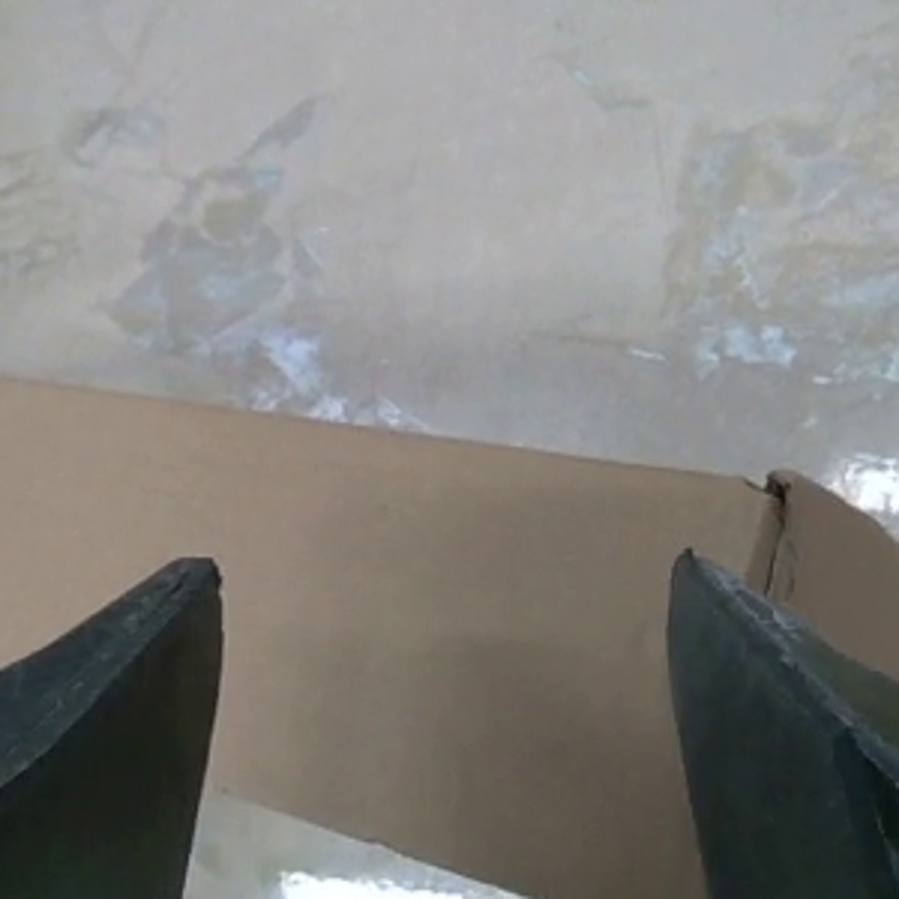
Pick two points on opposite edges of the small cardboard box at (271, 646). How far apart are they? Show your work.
Actual size ≈ 6.0 cm
Endpoints: (252, 800), (300, 420)
Apparent size = √((300 − 252)² + (800 − 420)²) = 383 px
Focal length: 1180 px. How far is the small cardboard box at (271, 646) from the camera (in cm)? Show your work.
Distance = focal length × actual size / apparent size = 1180 × 6.0 / 383 = 18.5 cm
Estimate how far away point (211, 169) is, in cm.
45.7
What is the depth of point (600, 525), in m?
0.166
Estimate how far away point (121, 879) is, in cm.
10.7
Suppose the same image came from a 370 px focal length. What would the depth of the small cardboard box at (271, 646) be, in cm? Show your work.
Distance = focal length × actual size / apparent size = 370 × 6.0 / 383 = 5.8 cm
